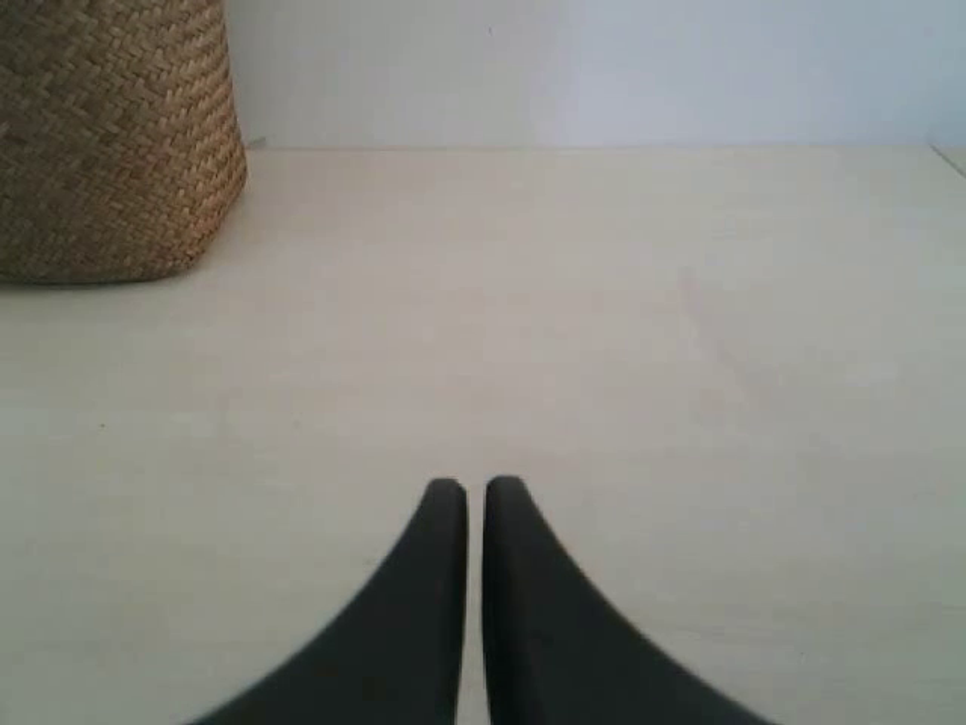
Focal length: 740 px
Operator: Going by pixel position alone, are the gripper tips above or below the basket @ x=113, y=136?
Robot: Below
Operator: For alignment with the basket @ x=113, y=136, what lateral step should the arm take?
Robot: Left: 8.1 inches
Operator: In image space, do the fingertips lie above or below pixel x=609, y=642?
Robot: Above
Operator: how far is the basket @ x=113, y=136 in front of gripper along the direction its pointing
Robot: 13.6 inches
